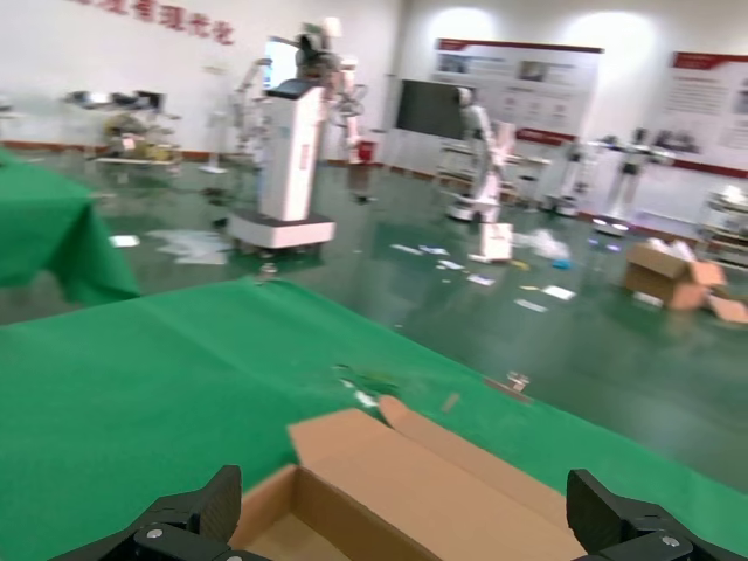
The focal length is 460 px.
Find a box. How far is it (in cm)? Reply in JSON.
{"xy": [660, 275], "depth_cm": 338.6}
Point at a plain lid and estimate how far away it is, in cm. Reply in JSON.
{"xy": [437, 503], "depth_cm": 41.7}
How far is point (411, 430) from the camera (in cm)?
56.0
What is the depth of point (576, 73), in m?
5.35
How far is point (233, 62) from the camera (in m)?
5.09
